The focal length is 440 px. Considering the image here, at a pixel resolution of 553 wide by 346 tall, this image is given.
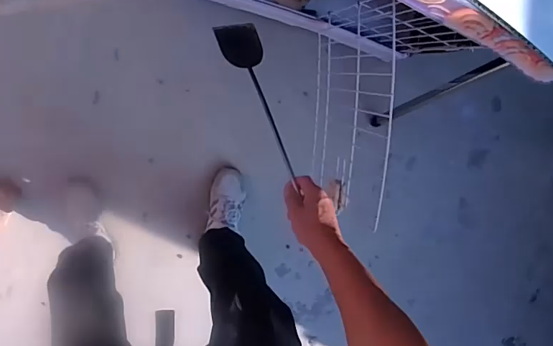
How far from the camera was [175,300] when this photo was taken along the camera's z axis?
4.362 ft

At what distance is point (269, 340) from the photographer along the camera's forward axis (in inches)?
25.04

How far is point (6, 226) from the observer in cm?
112.9

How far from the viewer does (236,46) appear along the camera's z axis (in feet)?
2.75

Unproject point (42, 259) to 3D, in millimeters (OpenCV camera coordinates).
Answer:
(-722, 274, 1226)

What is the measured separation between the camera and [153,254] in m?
1.29

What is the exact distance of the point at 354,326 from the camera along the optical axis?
1.607 ft

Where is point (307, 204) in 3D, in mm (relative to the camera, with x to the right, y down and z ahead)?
(45, 43, 628)

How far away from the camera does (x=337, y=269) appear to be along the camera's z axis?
0.55m

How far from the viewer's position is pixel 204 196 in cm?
129.3

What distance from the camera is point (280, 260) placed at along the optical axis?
1.37m
